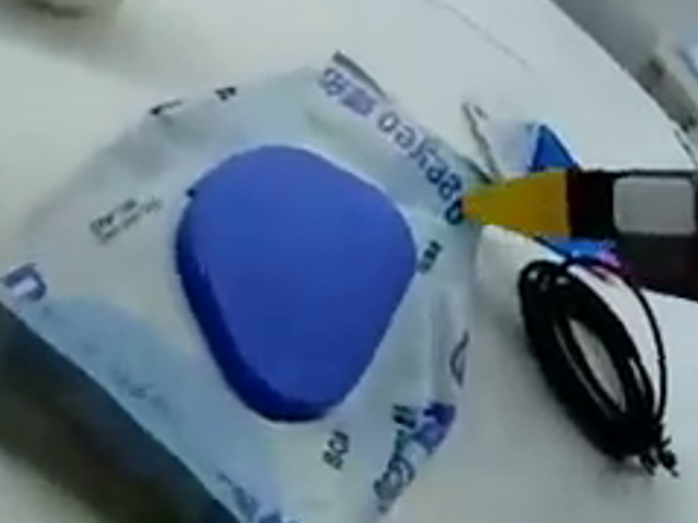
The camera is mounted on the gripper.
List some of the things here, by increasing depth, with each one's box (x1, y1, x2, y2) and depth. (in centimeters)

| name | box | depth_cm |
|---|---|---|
| blue oval object | [175, 146, 418, 421] | 17.4 |
| coiled black cable | [517, 257, 678, 473] | 28.1 |

